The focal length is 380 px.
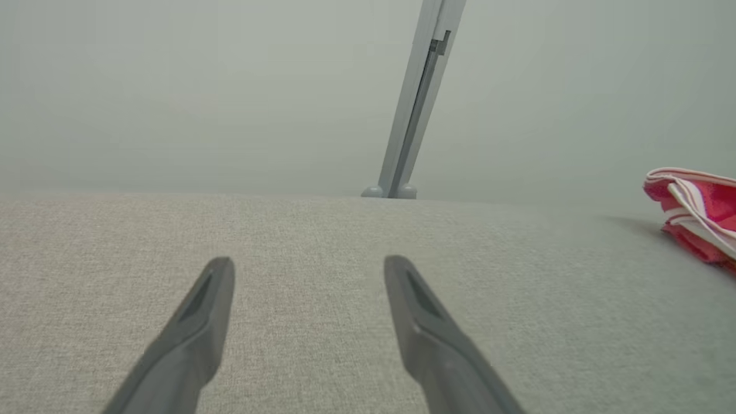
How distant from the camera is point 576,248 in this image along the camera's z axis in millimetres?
362

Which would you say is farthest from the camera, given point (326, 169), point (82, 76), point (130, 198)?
point (326, 169)

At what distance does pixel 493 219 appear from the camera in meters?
0.385

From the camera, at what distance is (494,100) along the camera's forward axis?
0.699 m

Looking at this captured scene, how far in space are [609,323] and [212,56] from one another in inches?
20.56

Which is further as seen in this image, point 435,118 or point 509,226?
point 435,118

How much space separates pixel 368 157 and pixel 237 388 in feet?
1.754

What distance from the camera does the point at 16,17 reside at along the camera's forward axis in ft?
1.315

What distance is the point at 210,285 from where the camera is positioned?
0.086 metres

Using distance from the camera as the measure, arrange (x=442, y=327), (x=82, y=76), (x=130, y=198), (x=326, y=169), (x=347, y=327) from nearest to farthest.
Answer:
1. (x=442, y=327)
2. (x=347, y=327)
3. (x=130, y=198)
4. (x=82, y=76)
5. (x=326, y=169)

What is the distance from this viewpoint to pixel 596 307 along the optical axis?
0.928ft

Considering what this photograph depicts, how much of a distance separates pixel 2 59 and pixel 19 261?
389 millimetres

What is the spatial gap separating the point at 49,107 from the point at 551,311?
24.45 inches

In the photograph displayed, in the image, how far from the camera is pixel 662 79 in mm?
764

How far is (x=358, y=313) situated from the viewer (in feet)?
0.744

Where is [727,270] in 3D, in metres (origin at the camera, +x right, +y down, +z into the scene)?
(0.341, 0.061, 0.395)

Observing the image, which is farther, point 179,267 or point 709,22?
point 709,22

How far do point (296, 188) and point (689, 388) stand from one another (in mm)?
541

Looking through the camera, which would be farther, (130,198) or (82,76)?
(82,76)

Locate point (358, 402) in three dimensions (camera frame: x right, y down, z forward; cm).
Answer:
(-0.5, 9.1, 17.6)

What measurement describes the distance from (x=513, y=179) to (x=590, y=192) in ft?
0.684

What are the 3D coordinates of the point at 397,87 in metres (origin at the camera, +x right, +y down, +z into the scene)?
(0.045, -0.188, 0.622)

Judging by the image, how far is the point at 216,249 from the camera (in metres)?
0.257
